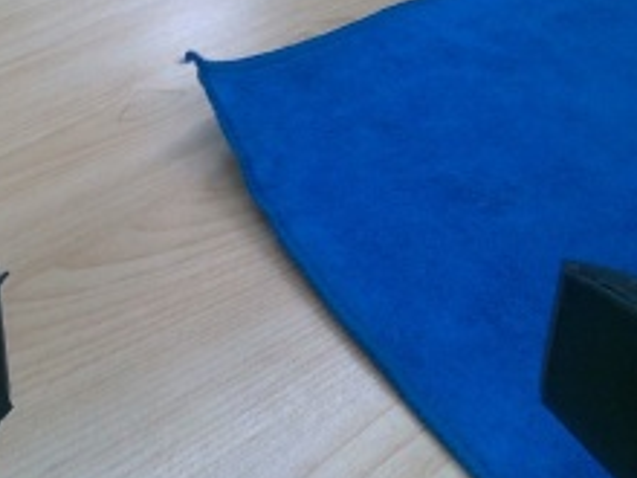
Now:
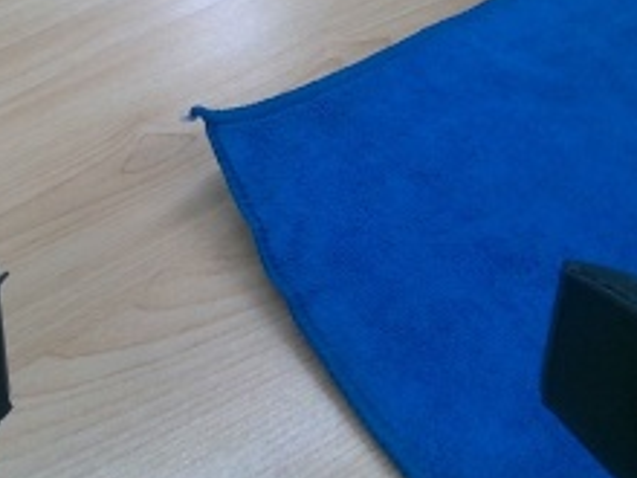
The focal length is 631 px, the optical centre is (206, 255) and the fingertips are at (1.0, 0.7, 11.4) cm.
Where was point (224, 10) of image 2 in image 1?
out of view
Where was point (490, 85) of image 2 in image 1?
[444, 56]
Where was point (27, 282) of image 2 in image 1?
[35, 208]
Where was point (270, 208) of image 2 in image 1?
[254, 143]
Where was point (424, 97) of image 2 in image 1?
[385, 63]
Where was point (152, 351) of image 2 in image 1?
[150, 263]
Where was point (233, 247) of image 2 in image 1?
[221, 181]
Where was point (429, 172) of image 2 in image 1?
[391, 123]
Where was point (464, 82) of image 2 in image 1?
[421, 53]
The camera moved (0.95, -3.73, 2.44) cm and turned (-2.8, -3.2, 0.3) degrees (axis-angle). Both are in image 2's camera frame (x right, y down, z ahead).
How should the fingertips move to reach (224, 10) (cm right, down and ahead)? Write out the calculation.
Same point in image 1: out of view, so can't triangulate
Depth ≈ 28.1 cm
Right of the camera = (x − centre x) × depth / focal length = (224 − 206) × 28.1 / 631 = 0.8 cm
Down from the camera = (y − centre y) × depth / focal length = (10 − 255) × 28.1 / 631 = -10.9 cm
Offset = (right, down, depth) − fingertips = (0.8, -10.9, 28.1) − (1.0, 0.7, 11.4) = (-0.2, -11.6, 16.7) cm
Would the fingertips close on that exact spot? no
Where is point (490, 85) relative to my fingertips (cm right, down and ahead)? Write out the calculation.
Same point in image 1: (444, 56)
Lens distortion: small
Without the rotation = (444, 56) rotated by (2.8, 3.2, -0.3) degrees = (489, 15)
Disparity in y = 15 − 85 = -70 px
Pixels from centre = 15 − 255 = -240 px
Depth = (focal length × move down − pixels from centre × move ahead) / disparity = (631 × (-3.73) − (-240) × 2.44) / (-70) = (-2353.63 − (-585.6)) / (-70) = -1768.03 / (-70) = 25.3 cm
Right of the camera = (x − centre x) × depth / focal length = (490 − 206) × 25.3 / 631 = 11.4 cm
Down from the camera = (y − centre y) × depth / focal length = (85 − 255) × 25.3 / 631 = -6.8 cm
Offset = (right, down, depth) − fingertips = (11.4, -6.8, 25.3) − (1.0, 0.7, 11.4) = (10.4, -7.5, 13.9) cm
Would the fingertips close on that exact spot? no
